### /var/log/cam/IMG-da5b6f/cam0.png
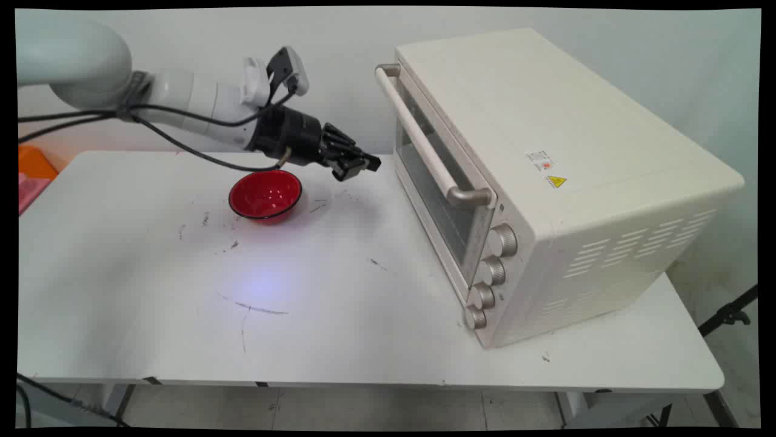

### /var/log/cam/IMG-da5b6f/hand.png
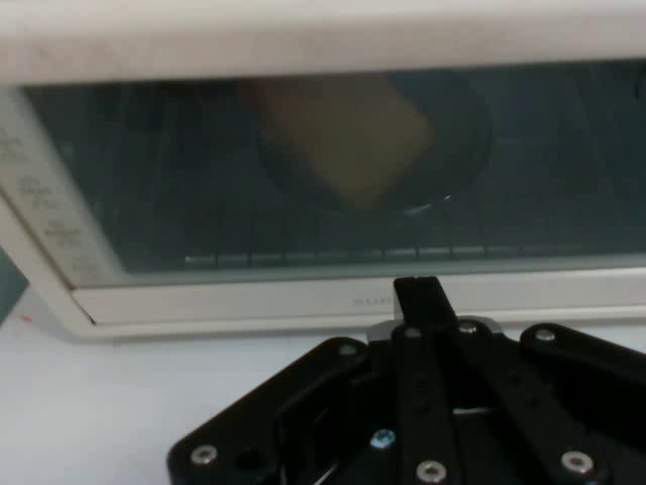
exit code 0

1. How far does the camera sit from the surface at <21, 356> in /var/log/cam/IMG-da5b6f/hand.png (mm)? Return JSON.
{"answer_mm": 445}
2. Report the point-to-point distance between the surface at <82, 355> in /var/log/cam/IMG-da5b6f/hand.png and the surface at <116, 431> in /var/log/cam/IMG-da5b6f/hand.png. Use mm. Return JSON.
{"answer_mm": 69}
